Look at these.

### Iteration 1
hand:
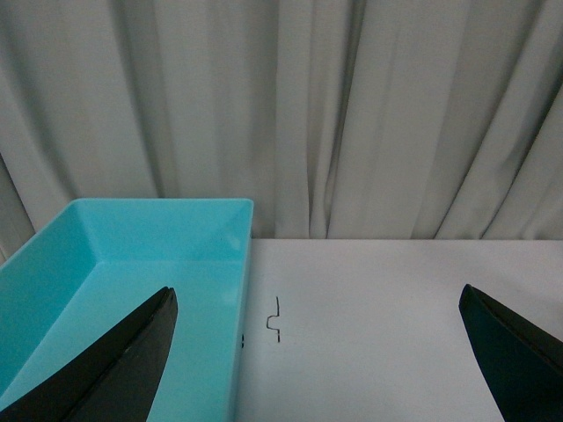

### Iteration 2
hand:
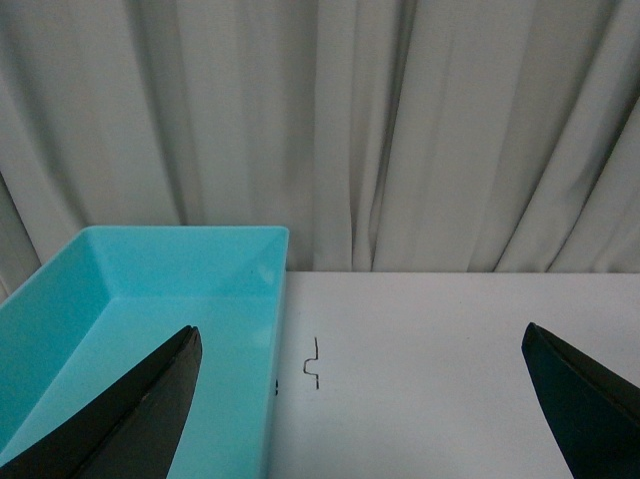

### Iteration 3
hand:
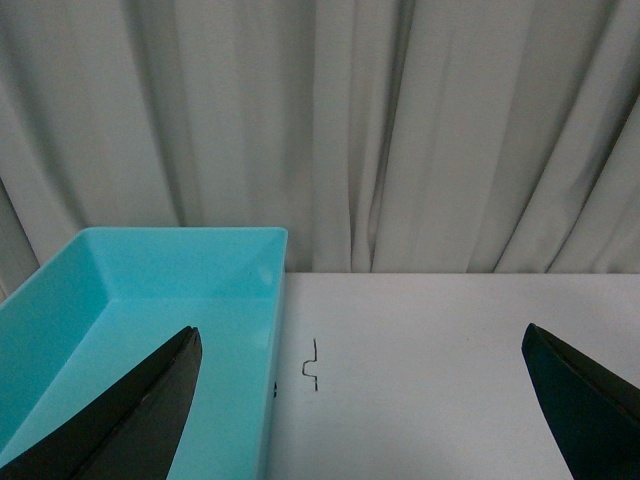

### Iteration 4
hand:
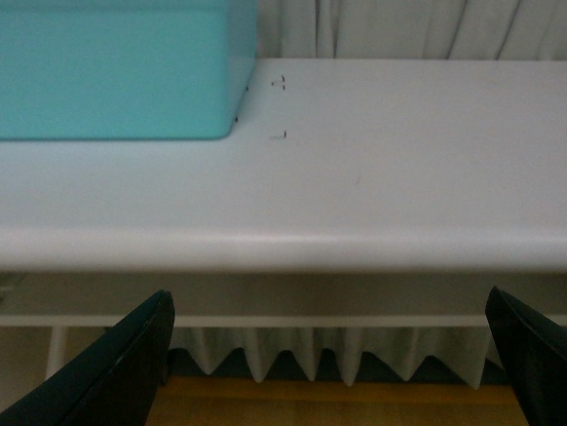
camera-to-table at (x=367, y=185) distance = 28.0 cm.
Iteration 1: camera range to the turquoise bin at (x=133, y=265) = 50.2 cm.
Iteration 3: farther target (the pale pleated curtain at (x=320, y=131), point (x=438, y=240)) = Point (x=438, y=240).
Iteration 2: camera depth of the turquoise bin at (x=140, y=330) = 46.3 cm.
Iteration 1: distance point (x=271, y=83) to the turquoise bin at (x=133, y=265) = 31.6 cm.
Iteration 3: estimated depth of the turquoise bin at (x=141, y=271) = 48.6 cm.
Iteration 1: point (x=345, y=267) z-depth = 51.0 cm.
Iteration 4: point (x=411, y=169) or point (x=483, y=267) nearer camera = Point (x=483, y=267).
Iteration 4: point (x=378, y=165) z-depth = 30.5 cm.
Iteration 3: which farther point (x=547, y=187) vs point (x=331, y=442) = Point (x=547, y=187).
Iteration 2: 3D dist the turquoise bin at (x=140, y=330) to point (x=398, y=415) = 30.3 cm.
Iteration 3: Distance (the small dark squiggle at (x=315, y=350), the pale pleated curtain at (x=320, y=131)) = 24.1 cm.
